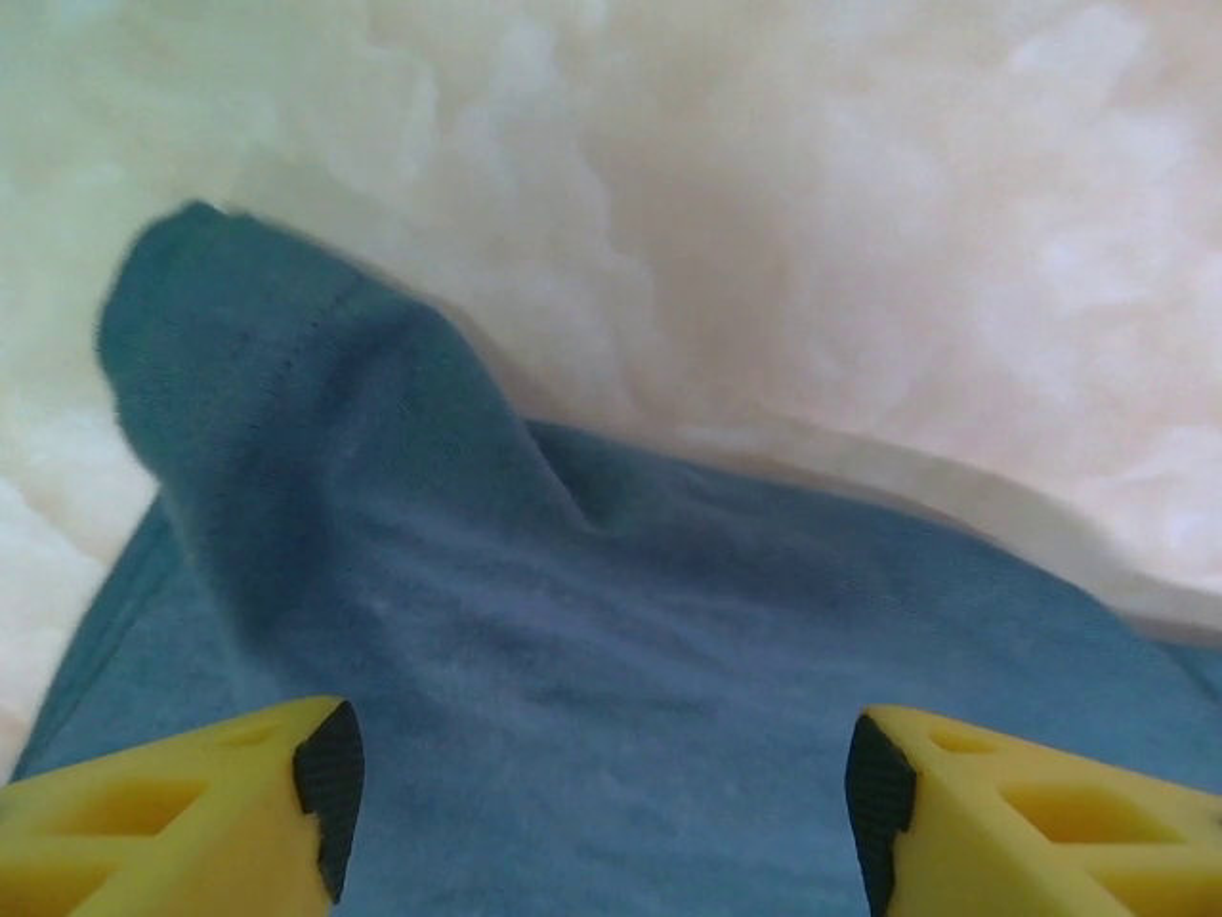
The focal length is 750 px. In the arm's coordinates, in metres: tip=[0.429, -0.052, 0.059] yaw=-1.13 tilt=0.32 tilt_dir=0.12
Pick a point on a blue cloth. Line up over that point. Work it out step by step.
Blue cloth: at (608, 654)
Where the gripper would land: (583, 637)
Error right in the picture ≈ 0.005 m
Error up in the picture ≈ -0.004 m
Picture right, in the arm's axes = (cos(yaw), sin(yaw)) = (cos(-1.13), sin(-1.13)) = (0.427, -0.904)
Picture up, in the arm's axes = (-sin(yaw), cos(yaw)) = (0.904, 0.427)
Move = error right × picture right + error up × picture up = 0.005 × (0.427, -0.904) + (-0.004) × (0.904, 0.427) = (-0.001, -0.006) m
Goal = tip + move = (0.429, -0.052) + (-0.001, -0.006) = (0.428, -0.058) m
Length of the move = √((-0.001)² + (-0.006)²) = 0.006 m
Lined up before moving (within 0.02 m)? 0.006 < 0.02, so yes
